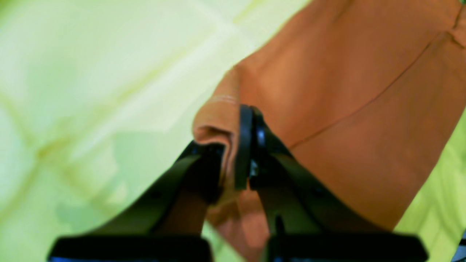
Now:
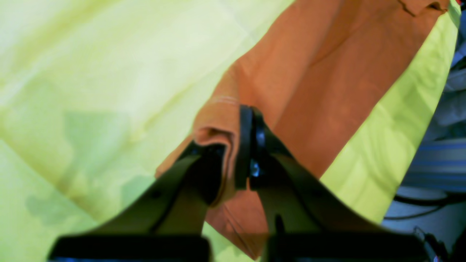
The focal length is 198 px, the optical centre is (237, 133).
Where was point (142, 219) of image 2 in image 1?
on the gripper
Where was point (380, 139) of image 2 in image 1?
[450, 183]
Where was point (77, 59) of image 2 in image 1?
[139, 115]
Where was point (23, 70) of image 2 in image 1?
[95, 127]
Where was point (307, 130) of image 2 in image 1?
[362, 176]
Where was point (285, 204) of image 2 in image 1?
on the gripper
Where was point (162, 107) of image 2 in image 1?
hidden
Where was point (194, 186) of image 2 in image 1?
on the gripper
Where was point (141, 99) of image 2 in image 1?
hidden
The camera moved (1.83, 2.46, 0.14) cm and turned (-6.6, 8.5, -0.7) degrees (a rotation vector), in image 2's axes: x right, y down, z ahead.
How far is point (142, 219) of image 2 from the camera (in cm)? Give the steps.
In image 1: it moves with the camera, so can't triangulate
Depth by eye ≈ 5.5 cm
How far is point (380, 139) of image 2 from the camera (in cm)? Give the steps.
In image 1: (450, 183)
Lens distortion: too large to triangulate
Depth by eye ≈ 25.5 cm
